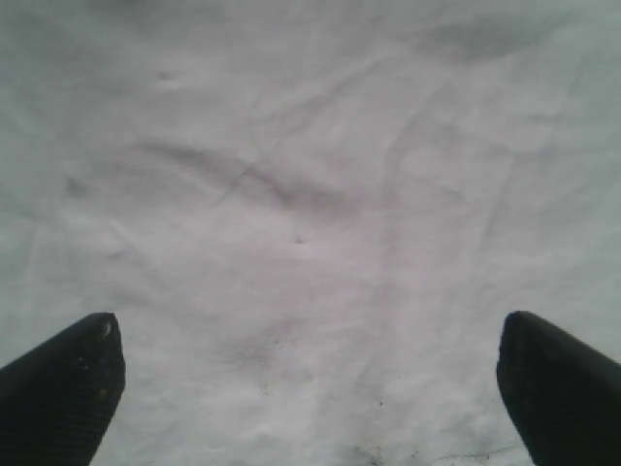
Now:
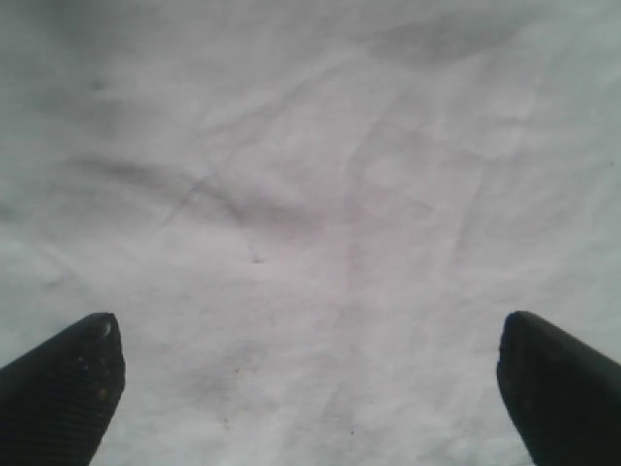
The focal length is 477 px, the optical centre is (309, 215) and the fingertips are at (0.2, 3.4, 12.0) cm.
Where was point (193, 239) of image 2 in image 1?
[242, 219]
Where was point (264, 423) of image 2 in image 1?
[300, 391]
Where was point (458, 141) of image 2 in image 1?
[489, 135]
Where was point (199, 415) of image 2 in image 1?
[241, 381]
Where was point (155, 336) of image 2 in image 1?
[205, 307]
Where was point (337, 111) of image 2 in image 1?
[378, 104]
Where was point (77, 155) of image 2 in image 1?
[140, 138]
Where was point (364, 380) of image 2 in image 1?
[394, 355]
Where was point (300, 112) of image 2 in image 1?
[344, 104]
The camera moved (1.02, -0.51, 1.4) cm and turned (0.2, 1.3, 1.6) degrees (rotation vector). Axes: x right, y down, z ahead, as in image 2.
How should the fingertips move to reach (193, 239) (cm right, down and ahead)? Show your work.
Same point in image 1: (242, 219)
Lens distortion: small
Without the rotation = (242, 219) rotated by (-0.2, -1.3, -1.6) degrees = (231, 223)
Parallax in x = 231 - 193 = 38 px
Pixels from centre = 231 - 309 = -78 px
Depth = (focal length * move right - pixels from centre * move ahead) / parallax = (477 * 1.02 - (-78) * 1.4) / 38 = (486.54 - (-109.2)) / 38 = 595.74 / 38 = 15.7 cm
Right of the camera = (x - centre x) * depth / focal length = (193 - 309) * 15.7 / 477 = -3.8 cm
Down from the camera = (y - centre y) * depth / focal length = (239 - 215) * 15.7 / 477 = 0.8 cm
Offset = (right, down, depth) - fingertips = (-3.8, 0.8, 15.7) - (0.2, 3.4, 12.0) = (-4.0, -2.6, 3.7) cm
Would closing now pinch that exact spot? no
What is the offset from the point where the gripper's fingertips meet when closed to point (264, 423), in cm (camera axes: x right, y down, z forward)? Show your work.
Same point in image 1: (300, 391)
Lens distortion: small
Without the rotation = (300, 391) rotated by (-0.2, -1.3, -1.6) degrees = (294, 393)
Parallax in x = 294 - 264 = 30 px
Pixels from centre = 294 - 309 = -15 px
Depth = (focal length * move right - pixels from centre * move ahead) / parallax = (477 * 1.02 - (-15) * 1.4) / 30 = (486.54 - (-21)) / 30 = 507.54 / 30 = 16.9 cm
Right of the camera = (x - centre x) * depth / focal length = (264 - 309) * 16.9 / 477 = -1.6 cm
Down from the camera = (y - centre y) * depth / focal length = (423 - 215) * 16.9 / 477 = 7.4 cm
Offset = (right, down, depth) - fingertips = (-1.6, 7.4, 16.9) - (0.2, 3.4, 12.0) = (-1.8, 4.0, 4.9) cm
Would closing now pinch that exact spot? no
